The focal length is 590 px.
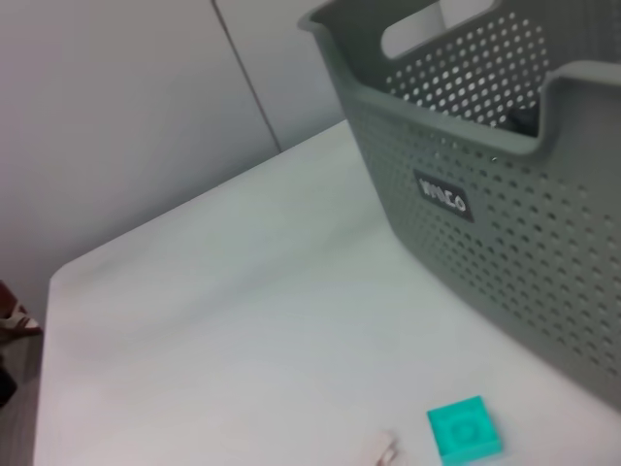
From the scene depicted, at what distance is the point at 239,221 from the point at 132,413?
0.826ft

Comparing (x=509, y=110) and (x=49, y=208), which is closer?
(x=509, y=110)

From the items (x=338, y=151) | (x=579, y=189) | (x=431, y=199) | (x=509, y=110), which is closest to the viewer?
(x=579, y=189)

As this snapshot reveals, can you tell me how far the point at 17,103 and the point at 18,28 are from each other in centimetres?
8.2

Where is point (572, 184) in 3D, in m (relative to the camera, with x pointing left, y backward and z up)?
(-0.099, -0.229, 0.020)

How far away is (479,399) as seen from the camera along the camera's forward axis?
0.324 metres

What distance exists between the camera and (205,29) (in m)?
0.697

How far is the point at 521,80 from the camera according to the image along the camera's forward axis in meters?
0.519

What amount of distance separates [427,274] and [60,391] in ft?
1.073

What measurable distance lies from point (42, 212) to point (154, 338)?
311 millimetres

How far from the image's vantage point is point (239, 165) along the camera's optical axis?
30.78 inches

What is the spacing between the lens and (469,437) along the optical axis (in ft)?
1.012

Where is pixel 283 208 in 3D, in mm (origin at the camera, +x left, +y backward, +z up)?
(35, -627, 31)

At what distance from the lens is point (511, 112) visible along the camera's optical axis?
51.4 cm

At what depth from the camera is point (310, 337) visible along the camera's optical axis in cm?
43.9

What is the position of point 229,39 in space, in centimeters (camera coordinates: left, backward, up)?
(10.4, -71.0, 23.7)

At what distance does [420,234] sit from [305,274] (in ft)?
0.447

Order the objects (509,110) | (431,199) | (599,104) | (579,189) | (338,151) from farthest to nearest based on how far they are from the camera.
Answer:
1. (338,151)
2. (509,110)
3. (431,199)
4. (579,189)
5. (599,104)

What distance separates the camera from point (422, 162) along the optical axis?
33.7 centimetres

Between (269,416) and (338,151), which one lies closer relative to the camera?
(269,416)

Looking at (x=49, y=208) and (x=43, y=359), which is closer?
(x=43, y=359)

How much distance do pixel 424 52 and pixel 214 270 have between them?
279mm

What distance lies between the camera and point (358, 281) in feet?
1.551
